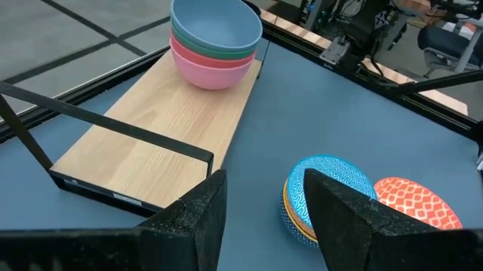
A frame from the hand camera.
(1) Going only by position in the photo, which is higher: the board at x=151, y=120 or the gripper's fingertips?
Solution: The board at x=151, y=120
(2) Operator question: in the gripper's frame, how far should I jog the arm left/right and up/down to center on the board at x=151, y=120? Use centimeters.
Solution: 15.7 cm left and 5.1 cm down
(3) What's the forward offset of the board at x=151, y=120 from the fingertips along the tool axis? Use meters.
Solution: About 0.275 m
